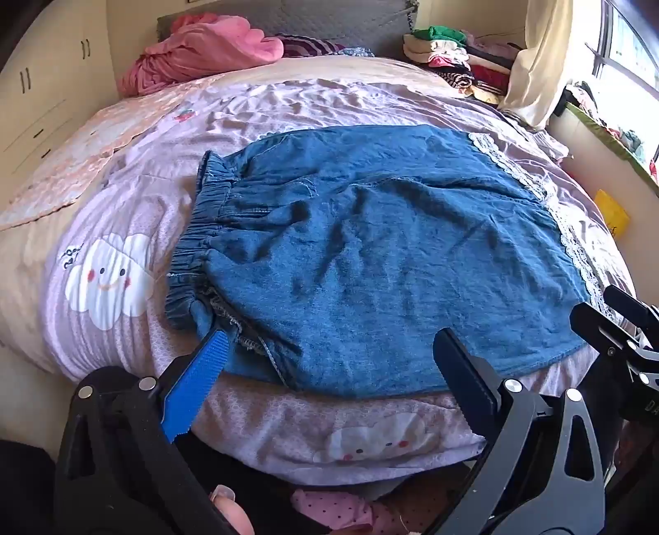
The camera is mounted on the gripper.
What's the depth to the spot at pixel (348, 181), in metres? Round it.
~0.24 metres
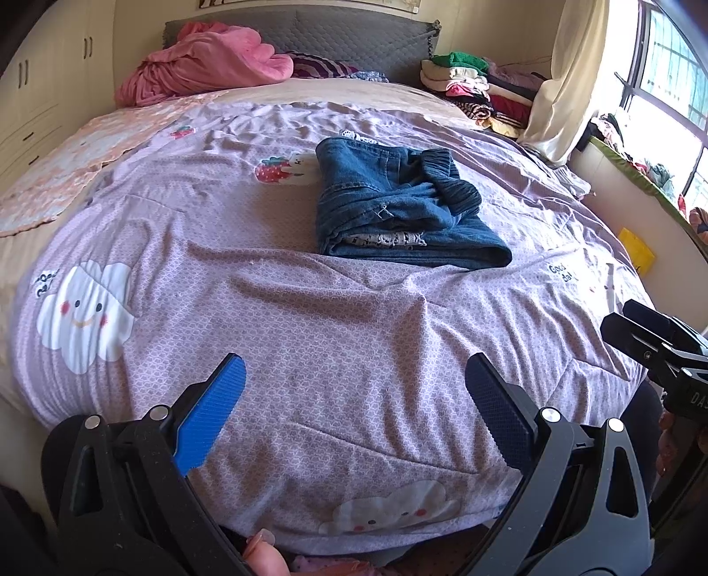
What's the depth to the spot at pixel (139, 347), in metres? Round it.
~0.15 metres
